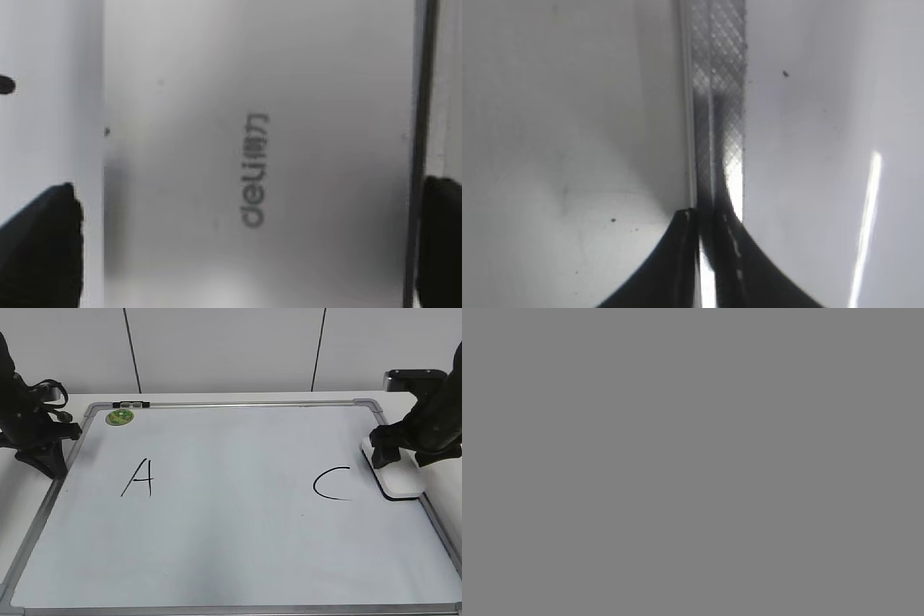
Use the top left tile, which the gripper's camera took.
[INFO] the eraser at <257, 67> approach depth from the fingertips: 0.019 m
